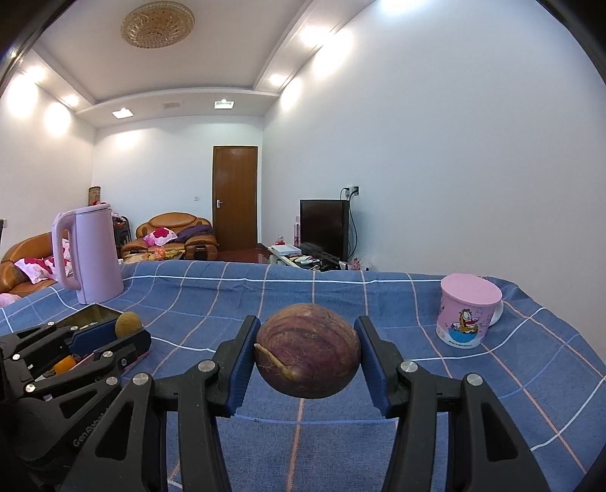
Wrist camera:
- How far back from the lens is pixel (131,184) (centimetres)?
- About 321 centimetres.
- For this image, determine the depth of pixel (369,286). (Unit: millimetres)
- About 387 millimetres from the camera.
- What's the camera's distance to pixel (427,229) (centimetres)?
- Roughly 111 centimetres.
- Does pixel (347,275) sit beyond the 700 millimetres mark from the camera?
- nope
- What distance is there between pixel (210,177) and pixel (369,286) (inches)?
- I'd say 167 inches.
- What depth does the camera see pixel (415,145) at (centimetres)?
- Its depth is about 109 centimetres.
